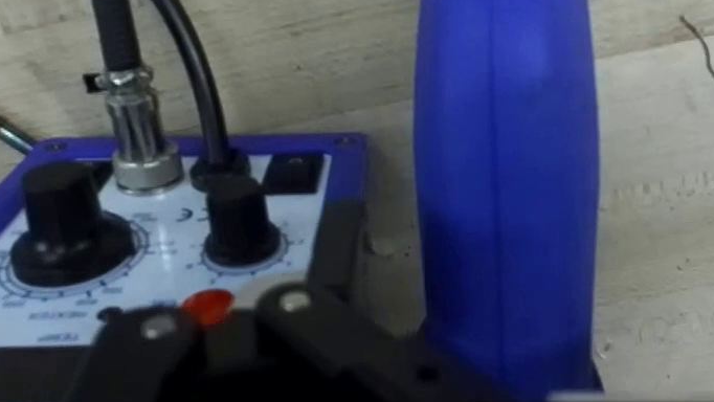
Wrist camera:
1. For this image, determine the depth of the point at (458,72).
roughly 0.138 m
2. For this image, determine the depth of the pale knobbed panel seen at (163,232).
roughly 0.197 m
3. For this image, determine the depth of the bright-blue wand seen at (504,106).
roughly 0.135 m
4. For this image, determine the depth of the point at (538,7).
roughly 0.134 m
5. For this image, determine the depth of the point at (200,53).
roughly 0.210 m
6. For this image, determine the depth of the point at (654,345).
roughly 0.276 m
